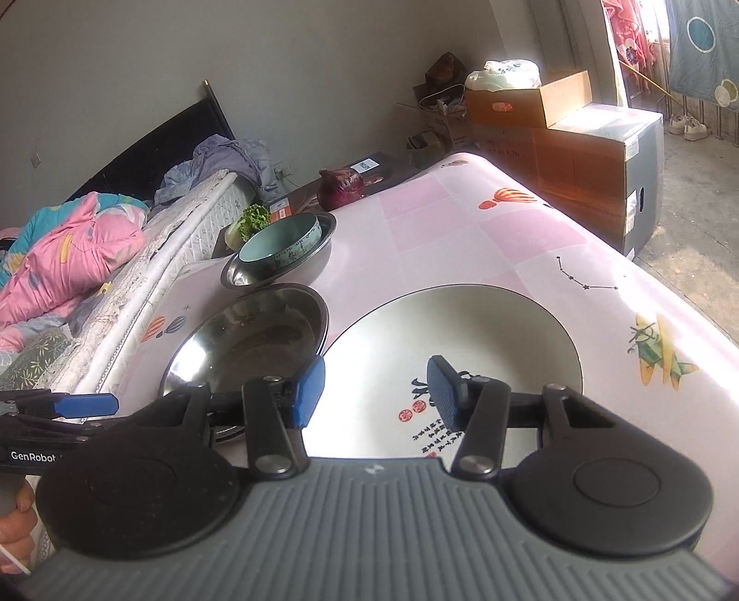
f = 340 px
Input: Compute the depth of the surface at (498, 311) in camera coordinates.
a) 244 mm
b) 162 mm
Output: a) 244 mm
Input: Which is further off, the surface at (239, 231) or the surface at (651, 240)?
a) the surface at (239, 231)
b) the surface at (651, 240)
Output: b) the surface at (651, 240)
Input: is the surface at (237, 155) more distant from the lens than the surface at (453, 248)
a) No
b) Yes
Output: b) Yes
